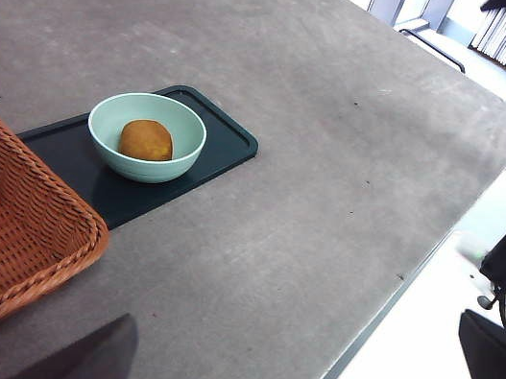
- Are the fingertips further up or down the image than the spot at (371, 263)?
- down
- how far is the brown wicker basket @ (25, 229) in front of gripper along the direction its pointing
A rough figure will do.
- 0.27 m
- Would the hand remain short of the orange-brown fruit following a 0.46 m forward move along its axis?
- no
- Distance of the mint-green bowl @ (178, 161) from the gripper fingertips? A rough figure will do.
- 0.38 m
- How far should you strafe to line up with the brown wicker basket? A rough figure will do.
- left by 0.26 m
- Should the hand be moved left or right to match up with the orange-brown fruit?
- left
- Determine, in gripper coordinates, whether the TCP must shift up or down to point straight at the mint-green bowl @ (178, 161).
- down
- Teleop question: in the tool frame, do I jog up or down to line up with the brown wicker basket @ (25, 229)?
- down
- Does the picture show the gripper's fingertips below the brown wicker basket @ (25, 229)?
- yes
